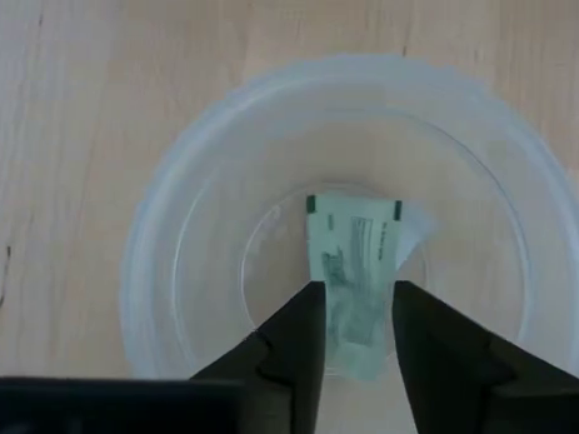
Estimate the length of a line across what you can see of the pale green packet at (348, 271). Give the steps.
Real size ≈ 5.8 cm
Edge pixels: (340, 372), (355, 198)
Size in the image = √((355 − 340)² + (372 − 198)²) = 175 px
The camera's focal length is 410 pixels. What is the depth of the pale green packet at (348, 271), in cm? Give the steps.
Depth = focal length × real size ÷ size in the image = 410 × 5.8 ÷ 175 = 13.6 cm
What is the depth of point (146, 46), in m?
0.141
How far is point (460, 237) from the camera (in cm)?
14.6
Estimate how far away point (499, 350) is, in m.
0.066
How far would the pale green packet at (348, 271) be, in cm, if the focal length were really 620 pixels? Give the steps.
Depth = focal length × real size ÷ size in the image = 620 × 5.8 ÷ 175 = 20.5 cm
